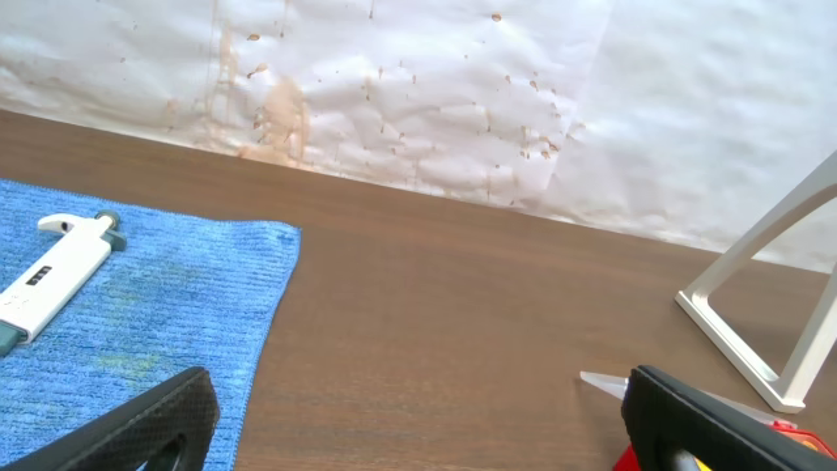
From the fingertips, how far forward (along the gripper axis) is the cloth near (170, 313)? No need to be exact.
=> 17 cm
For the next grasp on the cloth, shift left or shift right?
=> Left
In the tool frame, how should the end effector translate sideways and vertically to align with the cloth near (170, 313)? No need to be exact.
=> Left 19 cm, down 12 cm
